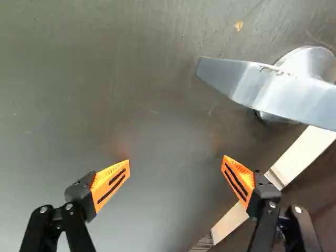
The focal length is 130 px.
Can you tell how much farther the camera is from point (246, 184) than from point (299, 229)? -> 40 millimetres
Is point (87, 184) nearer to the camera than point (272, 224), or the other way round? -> point (272, 224)
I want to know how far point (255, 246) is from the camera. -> 76 millimetres
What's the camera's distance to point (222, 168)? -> 174 millimetres
